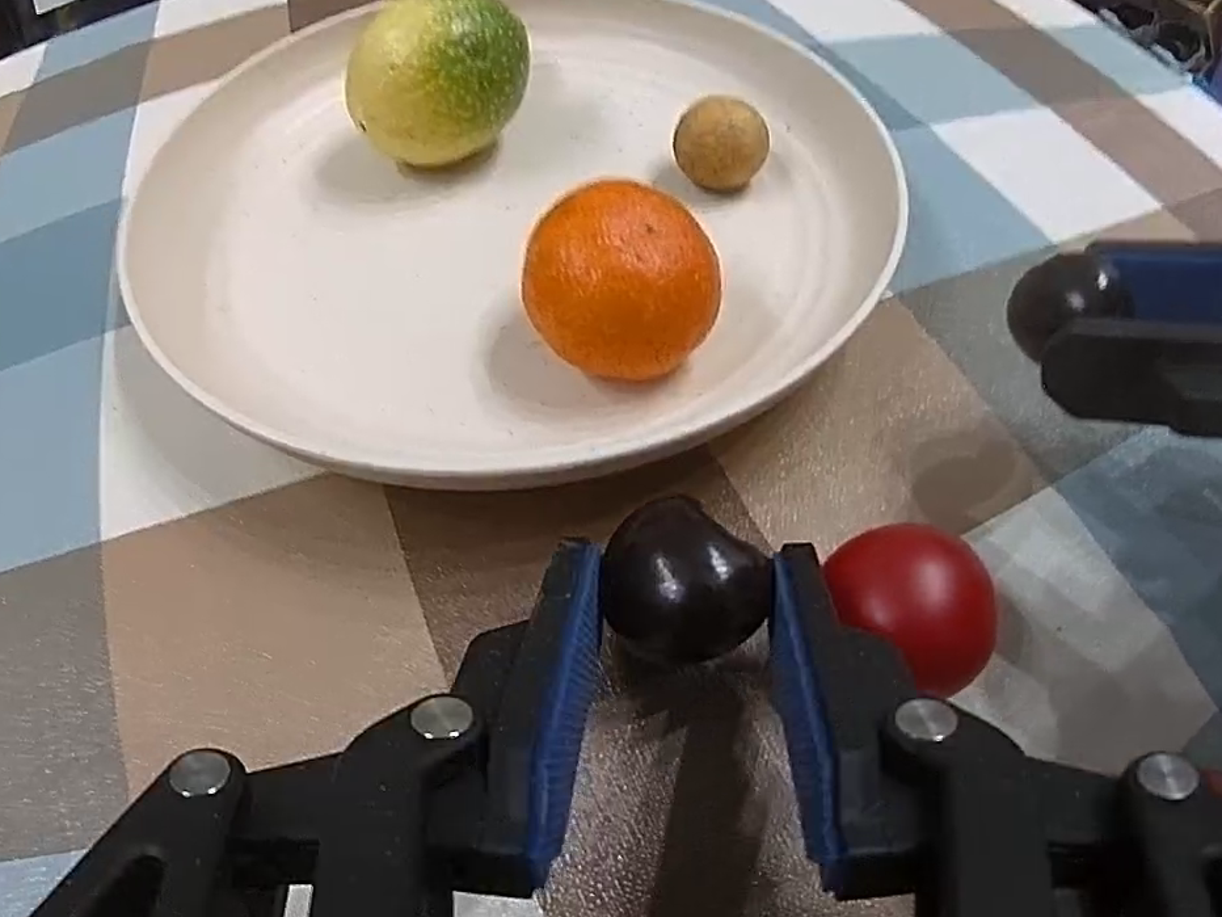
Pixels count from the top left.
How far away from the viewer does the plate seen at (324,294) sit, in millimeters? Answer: About 183 mm.
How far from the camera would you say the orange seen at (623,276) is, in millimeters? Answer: About 149 mm.
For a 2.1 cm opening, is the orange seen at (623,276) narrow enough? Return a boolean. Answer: False
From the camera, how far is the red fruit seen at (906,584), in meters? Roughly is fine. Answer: About 0.12 m.
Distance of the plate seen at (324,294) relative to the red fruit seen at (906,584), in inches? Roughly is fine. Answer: About 6 in.
